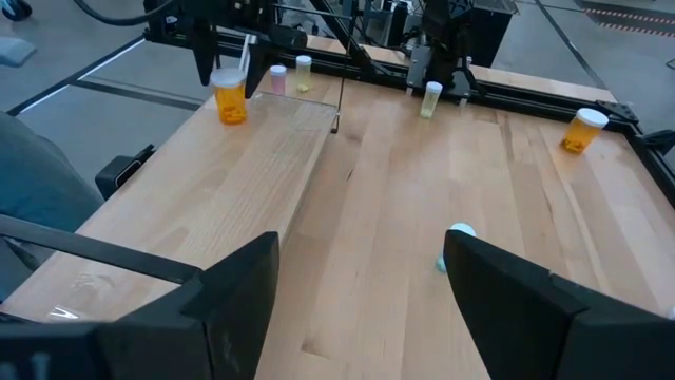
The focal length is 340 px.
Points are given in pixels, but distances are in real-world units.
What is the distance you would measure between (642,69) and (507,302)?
14.476 feet

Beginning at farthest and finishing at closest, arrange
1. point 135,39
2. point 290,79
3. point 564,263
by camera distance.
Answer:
point 135,39 > point 290,79 > point 564,263

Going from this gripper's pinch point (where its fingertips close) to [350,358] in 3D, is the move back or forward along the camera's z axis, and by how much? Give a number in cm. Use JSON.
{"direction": "forward", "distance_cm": 20.7}

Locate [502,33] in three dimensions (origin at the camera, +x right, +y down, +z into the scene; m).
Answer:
(1.141, -1.078, 2.336)

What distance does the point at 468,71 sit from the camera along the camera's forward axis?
662mm

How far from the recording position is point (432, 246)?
0.419 metres

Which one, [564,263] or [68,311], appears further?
[564,263]

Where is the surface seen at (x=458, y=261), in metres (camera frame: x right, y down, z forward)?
(0.035, 0.021, 0.099)

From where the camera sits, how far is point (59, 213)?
699 millimetres

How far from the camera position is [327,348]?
32.0cm

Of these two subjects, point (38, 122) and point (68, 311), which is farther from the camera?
point (38, 122)

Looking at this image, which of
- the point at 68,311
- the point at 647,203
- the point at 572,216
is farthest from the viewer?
the point at 647,203

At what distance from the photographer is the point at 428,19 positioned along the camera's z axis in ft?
1.961

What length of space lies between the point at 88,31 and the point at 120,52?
1.820ft

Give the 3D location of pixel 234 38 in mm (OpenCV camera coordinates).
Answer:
(-233, -341, 768)

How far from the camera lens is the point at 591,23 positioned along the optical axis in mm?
4130

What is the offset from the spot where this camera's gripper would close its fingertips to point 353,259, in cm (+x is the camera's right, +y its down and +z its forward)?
(0.8, 6.3, 28.7)

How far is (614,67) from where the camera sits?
3196 millimetres

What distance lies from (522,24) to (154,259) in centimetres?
467.1

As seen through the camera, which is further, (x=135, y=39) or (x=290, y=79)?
(x=135, y=39)

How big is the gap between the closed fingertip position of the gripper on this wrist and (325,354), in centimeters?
24.9

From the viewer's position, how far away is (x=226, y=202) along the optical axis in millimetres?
381

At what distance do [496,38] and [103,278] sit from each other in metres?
2.685

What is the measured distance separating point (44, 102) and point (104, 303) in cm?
251.2

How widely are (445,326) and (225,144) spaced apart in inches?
13.63

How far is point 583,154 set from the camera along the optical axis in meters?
0.592

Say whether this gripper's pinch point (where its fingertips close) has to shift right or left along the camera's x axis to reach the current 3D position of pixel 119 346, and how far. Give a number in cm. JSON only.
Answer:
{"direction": "left", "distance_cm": 3.4}
